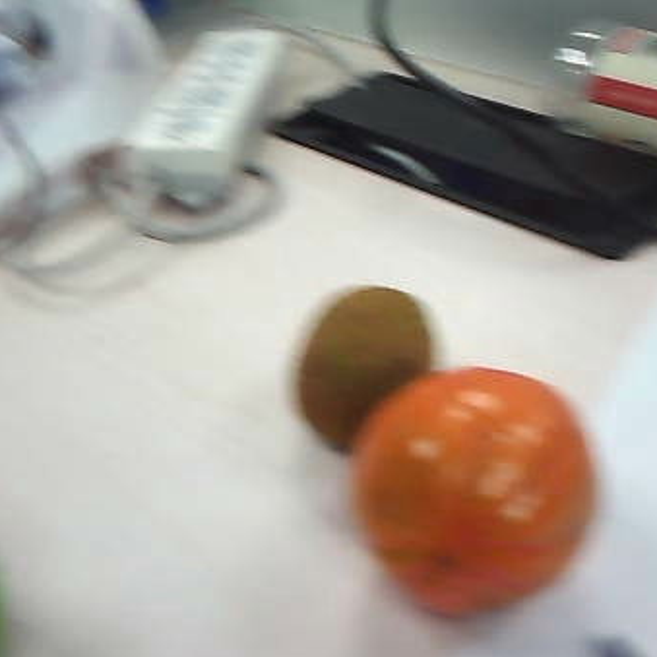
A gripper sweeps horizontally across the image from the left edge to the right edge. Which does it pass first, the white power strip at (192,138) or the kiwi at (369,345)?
The white power strip
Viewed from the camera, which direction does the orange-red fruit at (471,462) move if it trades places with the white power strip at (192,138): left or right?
Left
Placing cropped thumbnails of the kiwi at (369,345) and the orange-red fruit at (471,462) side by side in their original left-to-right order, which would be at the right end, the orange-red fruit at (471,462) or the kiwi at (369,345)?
The orange-red fruit
